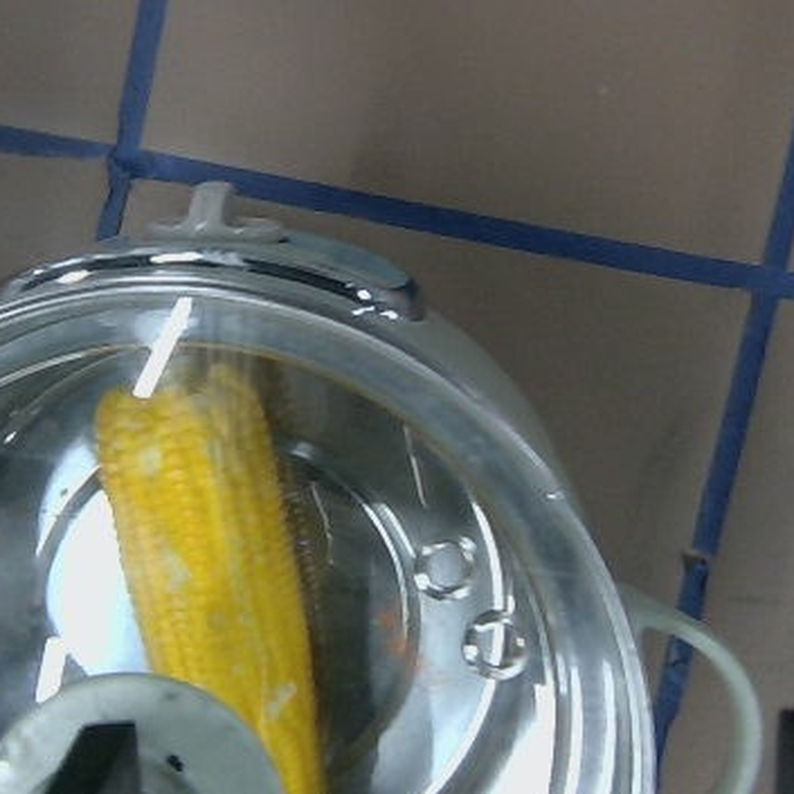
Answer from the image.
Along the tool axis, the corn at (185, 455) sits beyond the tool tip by 5.6 inches.
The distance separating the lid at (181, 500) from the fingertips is 6.2 inches.
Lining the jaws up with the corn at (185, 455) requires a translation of 2.6 inches to the left and 0.6 inches up.
